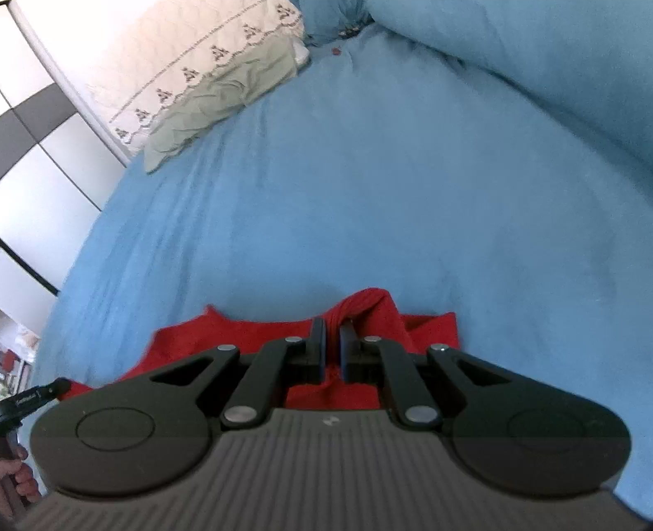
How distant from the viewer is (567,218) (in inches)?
6.17

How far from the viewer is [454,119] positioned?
0.896 feet

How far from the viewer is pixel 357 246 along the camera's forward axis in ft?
0.785

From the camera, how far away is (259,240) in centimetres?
31.2

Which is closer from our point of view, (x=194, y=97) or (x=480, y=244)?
(x=480, y=244)

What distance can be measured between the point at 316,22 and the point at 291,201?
0.823 meters

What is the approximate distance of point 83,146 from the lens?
1020 millimetres

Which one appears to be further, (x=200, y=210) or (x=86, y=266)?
(x=86, y=266)

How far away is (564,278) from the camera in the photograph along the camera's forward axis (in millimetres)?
141

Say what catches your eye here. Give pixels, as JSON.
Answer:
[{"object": "red garment", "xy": [259, 336]}]

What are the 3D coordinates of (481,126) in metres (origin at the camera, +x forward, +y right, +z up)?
(0.247, 0.149, 0.134)

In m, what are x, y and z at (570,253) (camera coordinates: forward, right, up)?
(0.145, 0.151, 0.007)

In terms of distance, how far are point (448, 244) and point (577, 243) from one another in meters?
0.092

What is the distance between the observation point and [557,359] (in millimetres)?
120

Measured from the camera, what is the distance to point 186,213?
0.473 m

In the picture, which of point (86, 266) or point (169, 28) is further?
point (169, 28)

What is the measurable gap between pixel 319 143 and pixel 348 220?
0.563ft

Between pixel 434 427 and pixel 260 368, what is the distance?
48 millimetres
